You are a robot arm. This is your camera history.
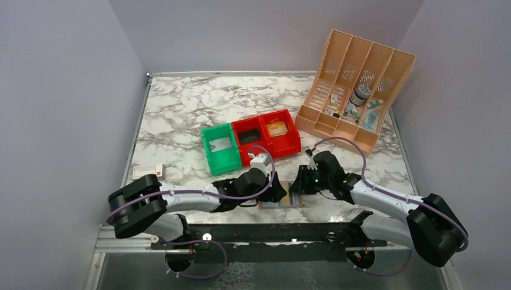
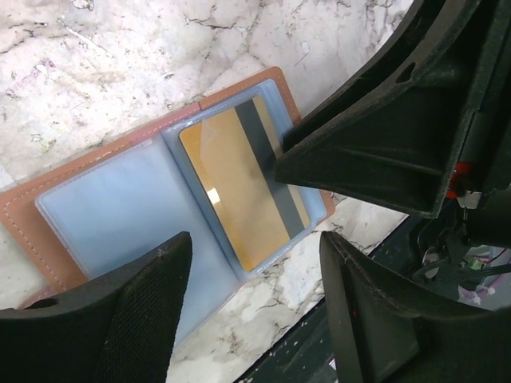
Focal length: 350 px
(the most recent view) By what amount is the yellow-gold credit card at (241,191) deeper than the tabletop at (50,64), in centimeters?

4cm

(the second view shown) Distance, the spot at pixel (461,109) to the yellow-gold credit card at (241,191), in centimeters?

11cm

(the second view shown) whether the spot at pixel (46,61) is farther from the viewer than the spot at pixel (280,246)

No

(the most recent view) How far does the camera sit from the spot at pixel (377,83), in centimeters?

17cm

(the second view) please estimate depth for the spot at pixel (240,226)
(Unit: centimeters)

19cm

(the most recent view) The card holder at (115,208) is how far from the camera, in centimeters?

15cm

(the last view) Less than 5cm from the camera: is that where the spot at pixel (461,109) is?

No

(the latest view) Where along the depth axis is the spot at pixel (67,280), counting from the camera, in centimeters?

15cm

